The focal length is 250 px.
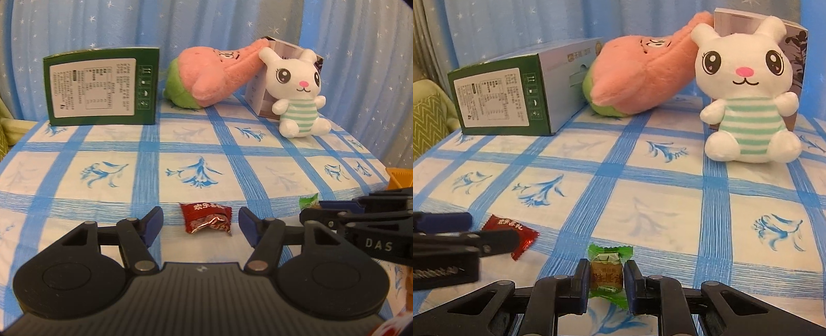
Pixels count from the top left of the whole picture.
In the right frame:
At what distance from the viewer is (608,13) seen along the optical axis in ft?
2.02

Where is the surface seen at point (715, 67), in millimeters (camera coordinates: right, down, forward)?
(112, -119, 270)

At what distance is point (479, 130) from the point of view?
412 millimetres

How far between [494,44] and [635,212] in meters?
0.98

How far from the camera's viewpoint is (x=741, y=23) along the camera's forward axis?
0.28m

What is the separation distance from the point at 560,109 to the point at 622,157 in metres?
0.15

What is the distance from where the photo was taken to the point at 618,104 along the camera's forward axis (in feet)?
1.22

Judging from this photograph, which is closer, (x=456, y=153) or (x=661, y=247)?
(x=661, y=247)

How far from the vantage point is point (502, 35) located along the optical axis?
2.710 feet

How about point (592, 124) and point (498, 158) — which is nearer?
point (498, 158)

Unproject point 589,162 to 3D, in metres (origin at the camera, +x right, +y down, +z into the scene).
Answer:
(-0.036, -0.006, 0.311)

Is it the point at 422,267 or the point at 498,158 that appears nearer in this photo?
the point at 422,267

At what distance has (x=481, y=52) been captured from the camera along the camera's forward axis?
0.93 meters

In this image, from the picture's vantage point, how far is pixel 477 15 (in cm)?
82.1

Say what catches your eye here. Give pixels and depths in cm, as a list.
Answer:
- green wrapped candy (608, 271): 12.8 cm

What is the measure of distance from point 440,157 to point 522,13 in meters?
0.61

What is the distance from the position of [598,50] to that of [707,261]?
475 millimetres

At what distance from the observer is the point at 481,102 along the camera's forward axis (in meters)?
0.38
